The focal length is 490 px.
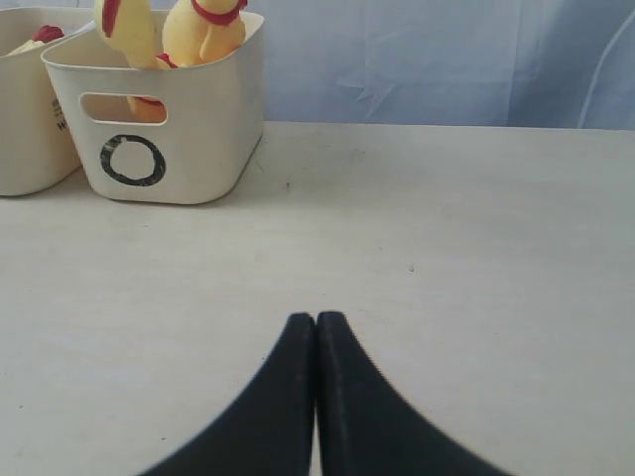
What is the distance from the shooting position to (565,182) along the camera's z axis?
1.788ft

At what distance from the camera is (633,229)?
0.47 meters

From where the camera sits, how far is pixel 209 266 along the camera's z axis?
0.42 meters

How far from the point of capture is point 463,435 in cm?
29.1

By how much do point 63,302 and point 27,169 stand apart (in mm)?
191

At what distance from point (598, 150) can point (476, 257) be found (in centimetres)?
30.1

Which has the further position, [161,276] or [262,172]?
[262,172]

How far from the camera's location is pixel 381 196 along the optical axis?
1.702 feet

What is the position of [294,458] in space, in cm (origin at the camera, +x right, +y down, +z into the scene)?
(-0.3, 3.0, 6.2)

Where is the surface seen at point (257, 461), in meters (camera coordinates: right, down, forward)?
(-0.007, 0.030, 0.061)

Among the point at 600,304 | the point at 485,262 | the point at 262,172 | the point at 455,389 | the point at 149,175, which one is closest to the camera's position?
the point at 455,389

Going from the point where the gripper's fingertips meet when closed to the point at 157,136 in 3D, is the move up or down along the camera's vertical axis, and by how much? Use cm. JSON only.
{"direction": "up", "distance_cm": 10.6}

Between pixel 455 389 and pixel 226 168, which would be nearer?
pixel 455 389

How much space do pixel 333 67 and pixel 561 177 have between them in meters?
0.39

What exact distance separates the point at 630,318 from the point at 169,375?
33.7 centimetres

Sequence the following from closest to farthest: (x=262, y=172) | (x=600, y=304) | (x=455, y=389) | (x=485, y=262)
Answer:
(x=455, y=389) → (x=600, y=304) → (x=485, y=262) → (x=262, y=172)

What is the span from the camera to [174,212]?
1.603 ft

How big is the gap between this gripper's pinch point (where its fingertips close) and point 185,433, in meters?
0.21

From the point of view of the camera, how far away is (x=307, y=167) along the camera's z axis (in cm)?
57.4

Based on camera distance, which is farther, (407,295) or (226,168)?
(226,168)

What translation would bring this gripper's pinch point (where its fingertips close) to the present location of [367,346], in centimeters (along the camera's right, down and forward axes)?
(3.7, 6.0, 22.7)

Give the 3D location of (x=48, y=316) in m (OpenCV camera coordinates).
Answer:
(-0.201, 0.075, 0.371)

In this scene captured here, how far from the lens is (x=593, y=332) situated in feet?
1.18

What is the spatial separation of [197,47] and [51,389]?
1.034ft

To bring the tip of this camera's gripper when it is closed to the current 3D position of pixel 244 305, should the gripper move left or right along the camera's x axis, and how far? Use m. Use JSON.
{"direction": "left", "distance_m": 0.055}

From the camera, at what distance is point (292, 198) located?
0.51 meters

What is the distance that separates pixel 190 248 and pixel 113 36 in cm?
18.7
